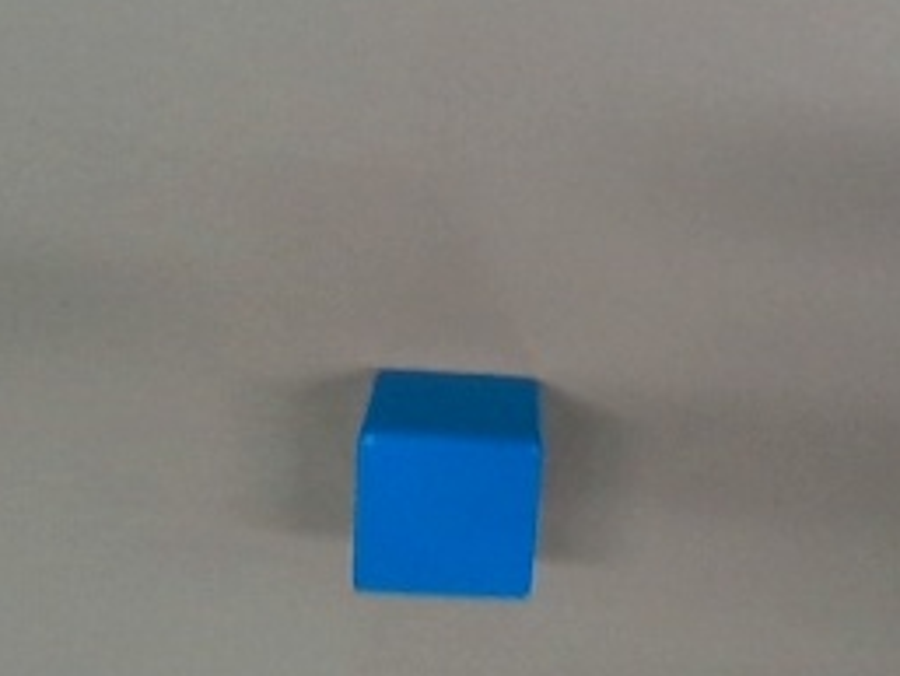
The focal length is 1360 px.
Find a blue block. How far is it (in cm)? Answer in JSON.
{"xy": [453, 443], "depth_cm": 37.0}
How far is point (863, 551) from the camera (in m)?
0.44
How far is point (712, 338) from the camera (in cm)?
41.3
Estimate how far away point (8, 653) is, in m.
0.43
